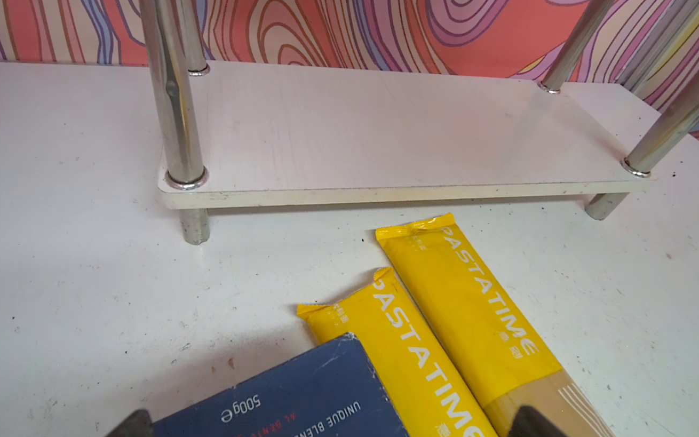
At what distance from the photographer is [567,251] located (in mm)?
397

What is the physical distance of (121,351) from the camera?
0.238 meters

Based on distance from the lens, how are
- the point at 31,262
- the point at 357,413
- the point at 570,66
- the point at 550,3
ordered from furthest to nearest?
the point at 550,3
the point at 570,66
the point at 31,262
the point at 357,413

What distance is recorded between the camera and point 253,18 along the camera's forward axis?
20.41 inches

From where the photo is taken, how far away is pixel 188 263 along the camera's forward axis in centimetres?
29.4

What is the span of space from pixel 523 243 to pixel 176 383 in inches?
13.71

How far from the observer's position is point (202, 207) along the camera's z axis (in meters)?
0.272

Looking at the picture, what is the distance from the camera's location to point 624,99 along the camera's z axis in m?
0.716

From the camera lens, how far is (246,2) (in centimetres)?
50.2

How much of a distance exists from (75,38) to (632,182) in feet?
2.278

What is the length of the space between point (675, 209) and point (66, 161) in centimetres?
72.4

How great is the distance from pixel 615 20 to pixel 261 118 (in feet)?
2.410

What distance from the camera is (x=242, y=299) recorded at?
0.929ft

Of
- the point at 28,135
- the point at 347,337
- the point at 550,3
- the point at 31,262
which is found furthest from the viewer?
the point at 550,3

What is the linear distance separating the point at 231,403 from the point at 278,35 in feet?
1.678

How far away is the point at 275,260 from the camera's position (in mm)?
314

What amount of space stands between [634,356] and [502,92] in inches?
12.09

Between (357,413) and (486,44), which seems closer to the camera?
(357,413)

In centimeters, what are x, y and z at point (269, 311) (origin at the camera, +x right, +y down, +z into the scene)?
(-6.5, 6.9, 28.2)

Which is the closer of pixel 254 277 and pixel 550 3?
pixel 254 277

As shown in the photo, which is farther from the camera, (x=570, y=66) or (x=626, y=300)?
(x=570, y=66)

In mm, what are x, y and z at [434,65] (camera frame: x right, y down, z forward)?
(148, -255, 655)

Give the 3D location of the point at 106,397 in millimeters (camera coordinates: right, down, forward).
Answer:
(-157, 107, 219)
